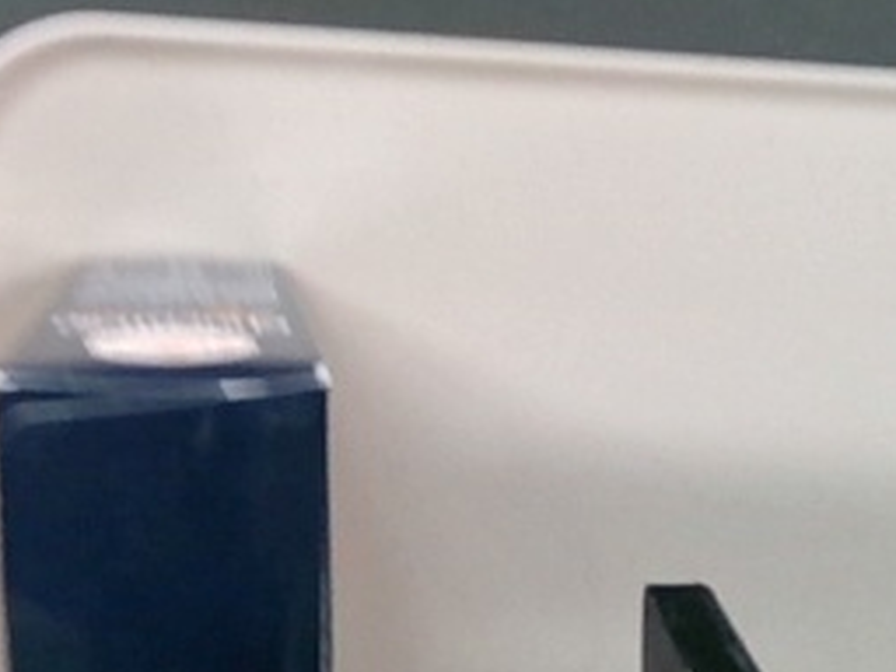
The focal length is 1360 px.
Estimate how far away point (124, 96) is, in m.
0.288
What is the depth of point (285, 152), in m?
0.293
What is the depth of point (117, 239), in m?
0.289
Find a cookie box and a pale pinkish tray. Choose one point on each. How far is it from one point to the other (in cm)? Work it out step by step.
Cookie box: at (169, 628), depth ≈ 17.3 cm
Pale pinkish tray: at (887, 344), depth ≈ 31.1 cm
Offset across the image ≈ 14.9 cm
Depth offset = 31.1 − 17.3 = 13.8 cm
Distance = √(offset across the image² + depth offset²) = √(14.9² + 13.8²) = 20.3 cm
